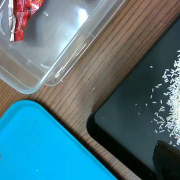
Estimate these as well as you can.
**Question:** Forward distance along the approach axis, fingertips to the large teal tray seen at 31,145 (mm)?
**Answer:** Around 176 millimetres forward.

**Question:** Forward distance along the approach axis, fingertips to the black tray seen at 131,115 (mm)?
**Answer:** Around 165 millimetres forward.

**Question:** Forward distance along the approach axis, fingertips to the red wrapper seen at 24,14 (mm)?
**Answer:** Around 212 millimetres forward.

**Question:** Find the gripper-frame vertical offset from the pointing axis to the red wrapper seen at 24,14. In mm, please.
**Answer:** The red wrapper seen at 24,14 is 73 millimetres up.

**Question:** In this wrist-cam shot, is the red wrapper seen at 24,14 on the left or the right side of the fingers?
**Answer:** Left, no doubt.

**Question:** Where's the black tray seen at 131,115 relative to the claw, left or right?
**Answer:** Should be right.

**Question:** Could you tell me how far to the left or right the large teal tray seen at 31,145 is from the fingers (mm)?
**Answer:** That's 88 millimetres left.

